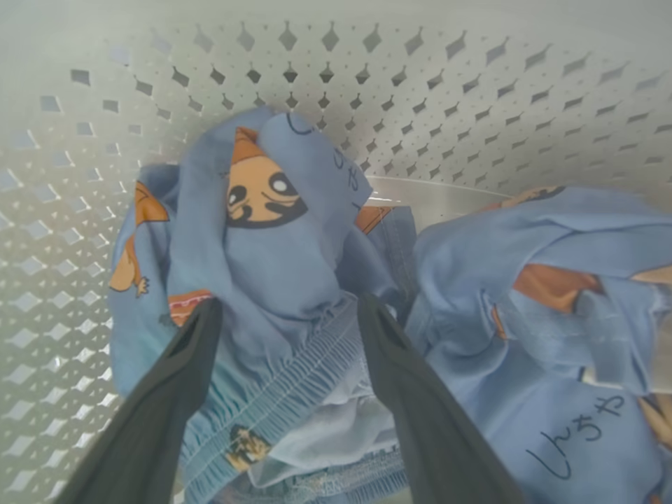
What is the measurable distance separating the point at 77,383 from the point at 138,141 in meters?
0.117

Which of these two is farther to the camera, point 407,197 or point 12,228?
point 407,197

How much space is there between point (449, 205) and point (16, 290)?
0.181 meters

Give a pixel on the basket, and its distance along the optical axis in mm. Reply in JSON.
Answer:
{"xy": [12, 232], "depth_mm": 106}

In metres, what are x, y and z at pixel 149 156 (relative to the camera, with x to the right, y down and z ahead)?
(-0.072, -0.037, 0.125)

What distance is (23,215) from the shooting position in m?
0.107

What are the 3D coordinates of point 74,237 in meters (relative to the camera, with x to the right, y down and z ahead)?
(-0.106, -0.006, 0.129)

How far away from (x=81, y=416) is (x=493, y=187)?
8.50 inches

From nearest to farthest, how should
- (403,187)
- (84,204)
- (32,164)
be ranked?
(32,164) < (84,204) < (403,187)

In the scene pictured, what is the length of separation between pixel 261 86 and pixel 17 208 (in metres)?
0.092

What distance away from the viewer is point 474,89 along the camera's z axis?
0.338 feet

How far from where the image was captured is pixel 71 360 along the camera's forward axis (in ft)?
0.468

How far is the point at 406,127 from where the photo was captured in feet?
0.404

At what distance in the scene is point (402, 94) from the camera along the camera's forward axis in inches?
4.20

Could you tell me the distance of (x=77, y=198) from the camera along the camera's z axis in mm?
121

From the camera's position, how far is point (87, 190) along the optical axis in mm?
122

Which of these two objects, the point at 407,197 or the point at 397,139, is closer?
the point at 397,139

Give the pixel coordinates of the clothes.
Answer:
(271, 245)

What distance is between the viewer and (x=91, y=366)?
0.155 metres
